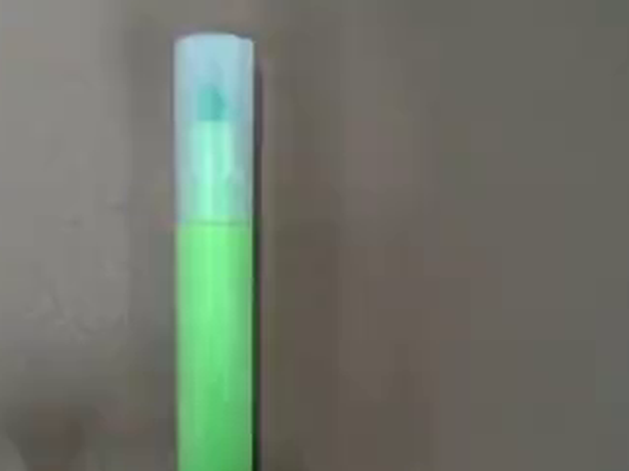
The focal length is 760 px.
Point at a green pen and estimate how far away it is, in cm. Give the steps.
Position in the image: (215, 370)
Endpoints: (176, 356), (256, 356)
Size in the image = 256 - 176 = 80 px
True size ≈ 1.6 cm
Distance from the camera = focal length * true size / size in the image = 760 * 1.6 / 80 = 15.2 cm
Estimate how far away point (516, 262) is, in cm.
15.6
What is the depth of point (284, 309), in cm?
15.8
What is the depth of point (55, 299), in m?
0.158
